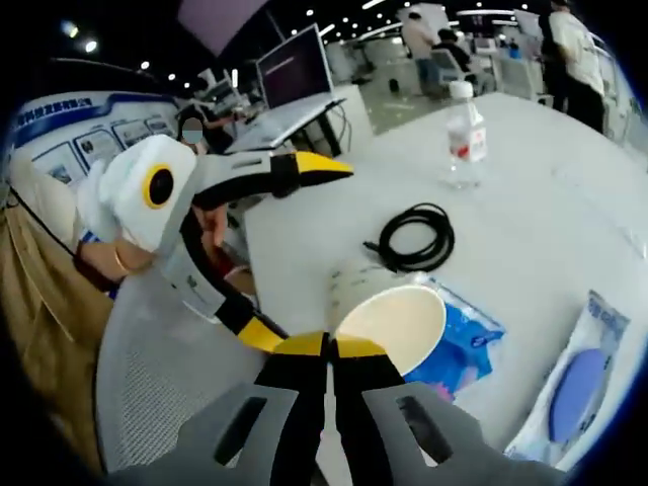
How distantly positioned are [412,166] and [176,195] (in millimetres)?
404

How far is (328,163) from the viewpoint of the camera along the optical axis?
6.61 inches

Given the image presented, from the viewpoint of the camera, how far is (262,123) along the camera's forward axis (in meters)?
0.639

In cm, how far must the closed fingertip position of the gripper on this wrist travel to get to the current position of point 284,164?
12.8

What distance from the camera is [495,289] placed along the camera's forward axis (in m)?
0.181

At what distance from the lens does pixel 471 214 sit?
26.1 centimetres

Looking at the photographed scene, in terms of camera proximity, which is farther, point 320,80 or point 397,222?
point 320,80

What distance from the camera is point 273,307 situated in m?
0.288

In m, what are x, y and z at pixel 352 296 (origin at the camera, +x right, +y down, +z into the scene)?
(0.013, 0.031, 0.113)

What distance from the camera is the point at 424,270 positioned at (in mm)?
233

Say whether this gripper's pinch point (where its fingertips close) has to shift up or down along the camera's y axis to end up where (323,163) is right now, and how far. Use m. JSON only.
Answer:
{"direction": "up", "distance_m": 0.117}

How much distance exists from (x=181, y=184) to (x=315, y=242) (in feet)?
0.806

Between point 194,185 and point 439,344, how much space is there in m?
0.242

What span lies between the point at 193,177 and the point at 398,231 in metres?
0.260

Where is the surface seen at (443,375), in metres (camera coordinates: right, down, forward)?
(0.102, 0.120, 0.141)

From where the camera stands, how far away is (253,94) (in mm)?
3195

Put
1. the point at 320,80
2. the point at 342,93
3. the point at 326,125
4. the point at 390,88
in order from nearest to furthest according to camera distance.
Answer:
the point at 320,80 → the point at 326,125 → the point at 342,93 → the point at 390,88

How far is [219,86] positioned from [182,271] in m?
4.641

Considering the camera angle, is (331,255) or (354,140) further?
(354,140)

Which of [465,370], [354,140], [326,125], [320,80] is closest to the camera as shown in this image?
[465,370]

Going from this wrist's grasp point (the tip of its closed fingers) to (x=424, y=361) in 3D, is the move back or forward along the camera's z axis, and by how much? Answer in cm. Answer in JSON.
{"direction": "forward", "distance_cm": 3.2}

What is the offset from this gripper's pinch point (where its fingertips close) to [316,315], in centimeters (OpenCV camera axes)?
(-2.6, 3.9, 12.7)

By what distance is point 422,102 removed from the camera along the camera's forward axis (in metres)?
2.735

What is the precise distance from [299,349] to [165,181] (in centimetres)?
12.0

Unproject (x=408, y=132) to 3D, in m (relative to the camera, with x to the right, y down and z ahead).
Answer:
(0.222, -0.295, 0.512)

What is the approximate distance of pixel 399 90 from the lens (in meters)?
3.417
